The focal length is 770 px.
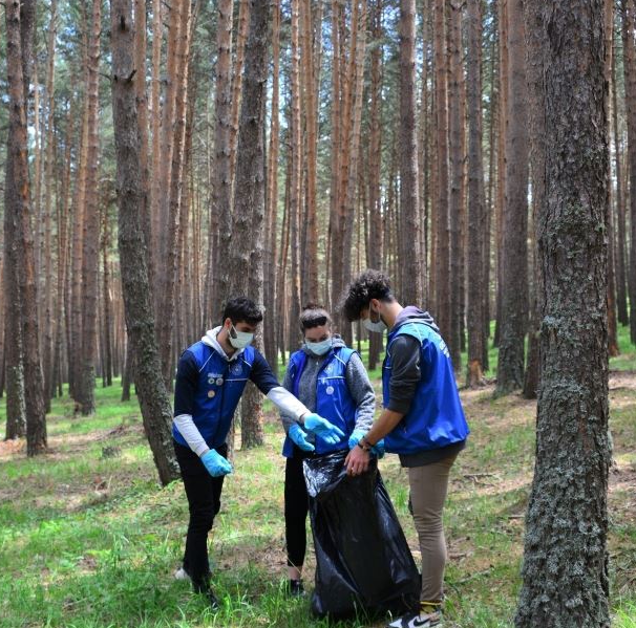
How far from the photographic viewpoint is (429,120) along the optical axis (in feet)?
88.5

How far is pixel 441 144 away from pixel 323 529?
13516 millimetres

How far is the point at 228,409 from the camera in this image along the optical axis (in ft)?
16.8

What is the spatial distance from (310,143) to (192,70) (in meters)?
9.24

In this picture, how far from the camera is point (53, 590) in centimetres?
539

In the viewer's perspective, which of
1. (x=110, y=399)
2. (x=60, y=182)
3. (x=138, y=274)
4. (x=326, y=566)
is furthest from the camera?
(x=60, y=182)

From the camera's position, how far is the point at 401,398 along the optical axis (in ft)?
13.6

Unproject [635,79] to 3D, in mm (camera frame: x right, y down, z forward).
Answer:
(6923, -5119, 17207)

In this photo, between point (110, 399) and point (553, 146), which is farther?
point (110, 399)

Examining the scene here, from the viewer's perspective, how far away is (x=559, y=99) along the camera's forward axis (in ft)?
10.7

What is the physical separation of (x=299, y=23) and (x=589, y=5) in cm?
1597

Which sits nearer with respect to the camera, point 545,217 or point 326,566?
point 545,217

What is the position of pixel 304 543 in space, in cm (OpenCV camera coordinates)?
(-9, 153, 508)

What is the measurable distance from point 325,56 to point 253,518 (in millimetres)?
22405

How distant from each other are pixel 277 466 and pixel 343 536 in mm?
4932

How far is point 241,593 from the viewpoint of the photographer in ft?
16.4

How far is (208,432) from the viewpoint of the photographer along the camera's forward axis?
5052 mm

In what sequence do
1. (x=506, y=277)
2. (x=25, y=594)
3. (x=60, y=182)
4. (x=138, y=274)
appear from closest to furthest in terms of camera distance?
1. (x=25, y=594)
2. (x=138, y=274)
3. (x=506, y=277)
4. (x=60, y=182)

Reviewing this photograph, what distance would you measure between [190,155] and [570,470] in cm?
2312

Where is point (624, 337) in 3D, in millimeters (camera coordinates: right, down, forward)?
(8277, 632, 20989)

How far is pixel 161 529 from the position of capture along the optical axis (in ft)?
22.6

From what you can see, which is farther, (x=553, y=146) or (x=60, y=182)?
(x=60, y=182)

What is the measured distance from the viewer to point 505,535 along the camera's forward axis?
5740mm
